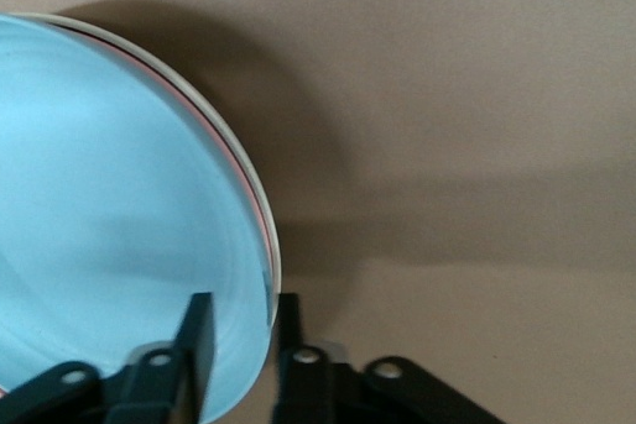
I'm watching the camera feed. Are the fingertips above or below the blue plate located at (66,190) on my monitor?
below

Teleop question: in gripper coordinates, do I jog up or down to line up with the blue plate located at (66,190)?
up

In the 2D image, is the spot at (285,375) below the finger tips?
yes

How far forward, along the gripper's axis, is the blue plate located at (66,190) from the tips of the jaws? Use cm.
3.9 cm

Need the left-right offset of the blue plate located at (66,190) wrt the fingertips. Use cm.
left: 7.6 cm

